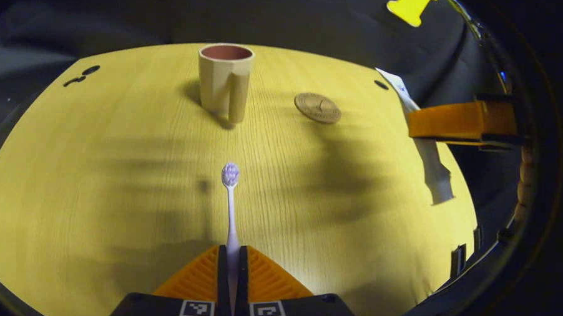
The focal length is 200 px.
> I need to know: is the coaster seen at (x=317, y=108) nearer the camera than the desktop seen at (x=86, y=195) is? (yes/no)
no
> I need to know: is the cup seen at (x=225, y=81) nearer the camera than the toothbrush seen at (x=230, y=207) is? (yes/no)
no
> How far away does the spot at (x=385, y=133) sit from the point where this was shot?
35.5 centimetres
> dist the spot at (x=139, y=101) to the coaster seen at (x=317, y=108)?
29.8 centimetres
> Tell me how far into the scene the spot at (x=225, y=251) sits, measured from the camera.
11.8 centimetres
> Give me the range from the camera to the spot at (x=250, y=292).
7.7 centimetres
